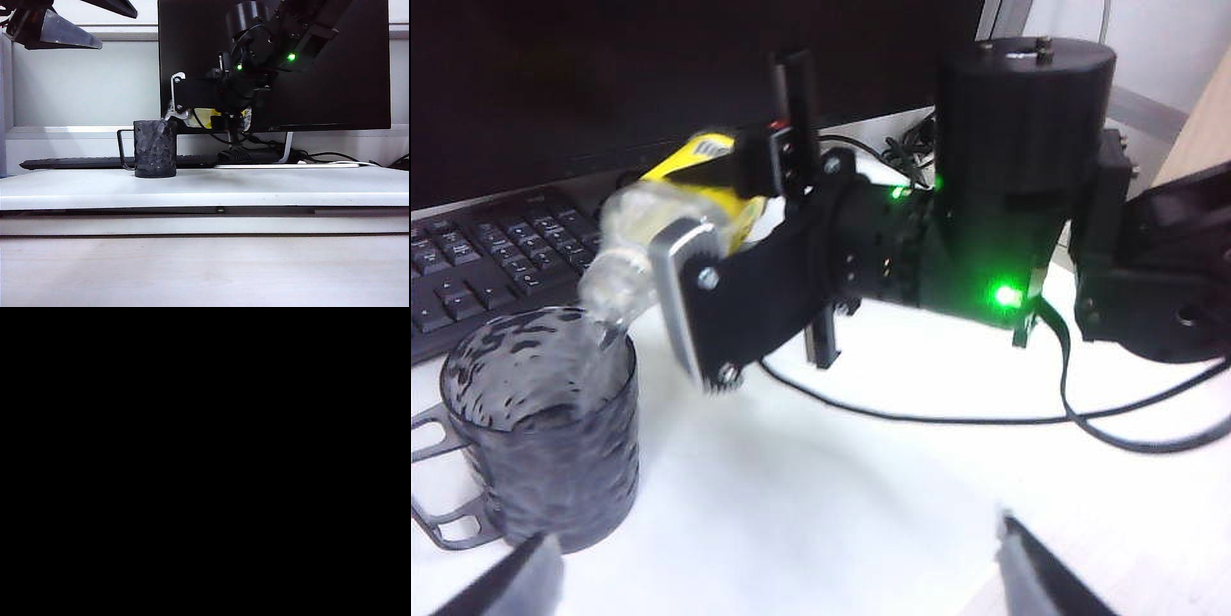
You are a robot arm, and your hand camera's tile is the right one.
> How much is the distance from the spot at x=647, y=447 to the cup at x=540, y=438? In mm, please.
Approx. 114 millimeters.
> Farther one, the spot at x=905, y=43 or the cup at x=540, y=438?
The spot at x=905, y=43.
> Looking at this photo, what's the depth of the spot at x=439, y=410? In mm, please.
Approx. 241 millimeters.
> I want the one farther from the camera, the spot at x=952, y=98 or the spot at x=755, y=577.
The spot at x=755, y=577.
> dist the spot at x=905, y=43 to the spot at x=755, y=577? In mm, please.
Approx. 453 millimeters.
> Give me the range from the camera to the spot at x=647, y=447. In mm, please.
Approx. 340 millimeters.
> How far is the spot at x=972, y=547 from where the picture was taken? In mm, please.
Approx. 326 millimeters.
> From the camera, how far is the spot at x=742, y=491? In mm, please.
Approx. 328 millimeters.
